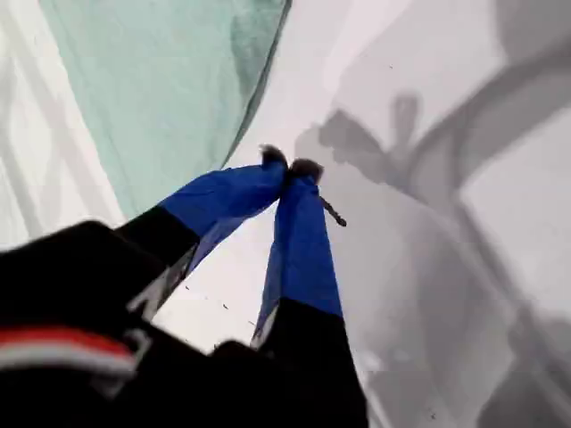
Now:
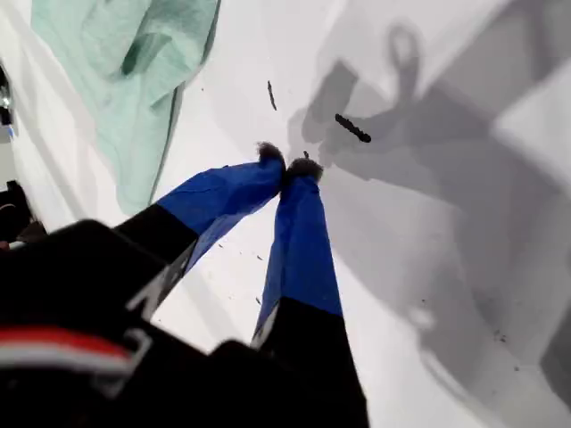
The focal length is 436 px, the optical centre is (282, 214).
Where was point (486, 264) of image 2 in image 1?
[436, 352]
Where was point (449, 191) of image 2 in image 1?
[416, 288]
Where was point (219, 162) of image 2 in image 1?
hidden
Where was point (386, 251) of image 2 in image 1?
[354, 324]
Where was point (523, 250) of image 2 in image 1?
[467, 347]
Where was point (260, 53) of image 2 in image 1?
[272, 134]
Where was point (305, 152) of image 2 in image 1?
hidden
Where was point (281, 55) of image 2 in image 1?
[291, 143]
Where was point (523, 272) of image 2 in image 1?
[464, 364]
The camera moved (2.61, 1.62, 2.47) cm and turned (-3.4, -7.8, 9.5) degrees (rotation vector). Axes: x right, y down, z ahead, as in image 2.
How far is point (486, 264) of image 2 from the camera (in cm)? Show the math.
Match in image 1: (436, 352)
Lens distortion: small
With the camera's turn undone = (436, 352) rotated by (3.4, 7.8, -9.5) degrees = (523, 298)
Parallax in x = 523 - 486 = 37 px
Pixels from centre = 523 - 282 = 241 px
Depth = (focal length * move right - pixels from centre * move ahead) / parallax = (436 * 2.61 - 241 * 2.47) / 37 = (1137.96 - 595.27) / 37 = 542.69 / 37 = 14.7 cm
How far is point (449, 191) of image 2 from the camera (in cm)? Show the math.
Match in image 1: (416, 288)
Lens distortion: small
With the camera's turn undone = (416, 288) rotated by (3.4, 7.8, -9.5) degrees = (492, 236)
Parallax in y = 236 - 191 = 45 px
Pixels from centre = 236 - 214 = 22 px
Depth = (focal length * move down - pixels from centre * move ahead) / parallax = (436 * 1.62 - 22 * 2.47) / 45 = (706.32 - 54.34) / 45 = 651.98 / 45 = 14.5 cm
